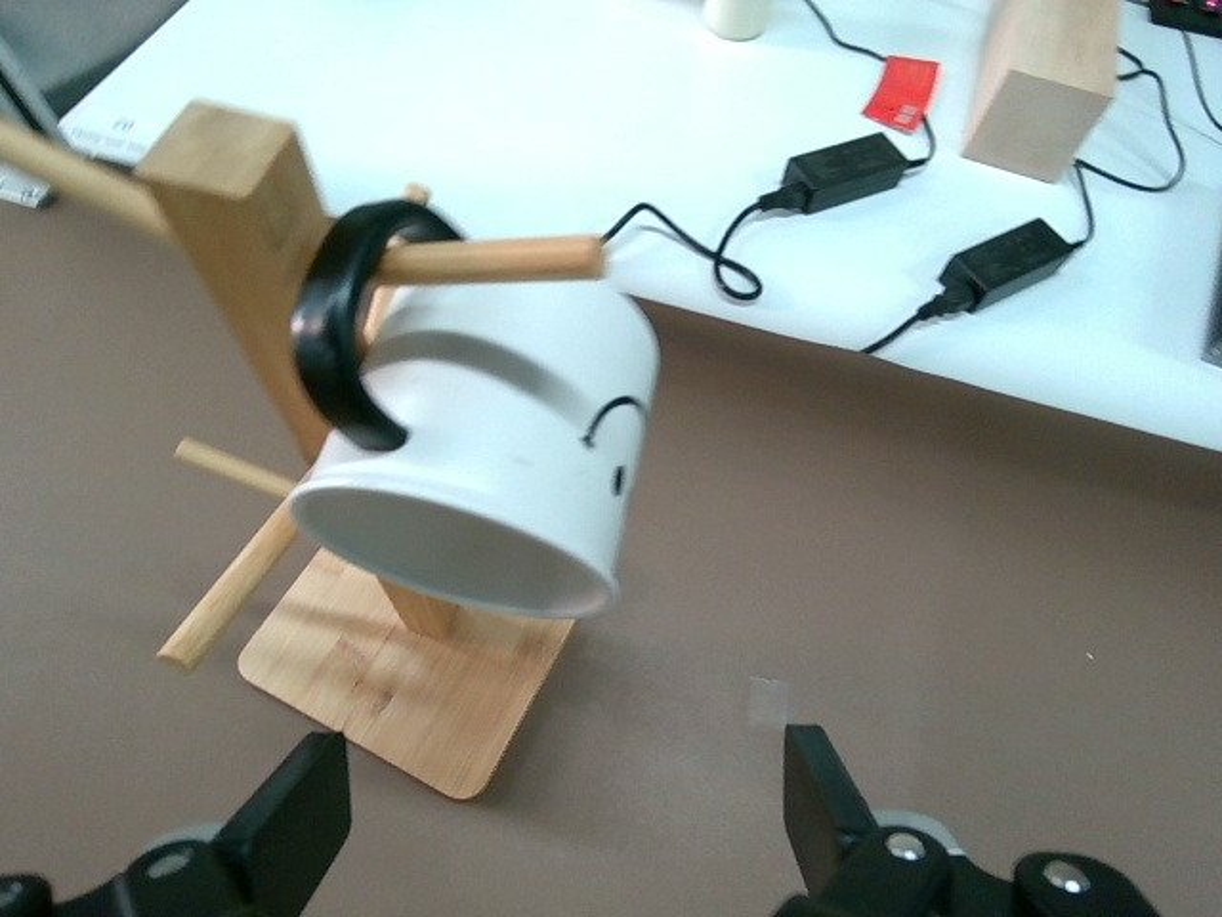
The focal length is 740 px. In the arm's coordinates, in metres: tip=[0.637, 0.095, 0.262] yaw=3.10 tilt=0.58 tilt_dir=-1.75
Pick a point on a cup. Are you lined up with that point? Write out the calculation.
Cup: at (489, 470)
Going straight down, the gripper lands at: (559, 812)
Offset right in the picture ≈ -0.021 m
Offset up in the picture ≈ 0.061 m
Picture right, in the arm's axes = (cos(yaw), sin(yaw)) = (cos(3.10), sin(3.10)) = (-0.999, 0.042)
Picture up, in the arm's axes = (-sin(yaw), cos(yaw)) = (-0.042, -0.999)
Move = offset right * picture right + offset up * picture up = -0.021 * (-0.999, 0.042) + 0.061 * (-0.042, -0.999) = (0.018, -0.062) m
Target = tip + move = (0.637, 0.095) + (0.018, -0.062) = (0.655, 0.033) m
Length of the move = sqrt(0.018^2 + (-0.062)^2) = 0.065 m
Lined up (within 0.02 m)? 0.065 >= 0.02, so no
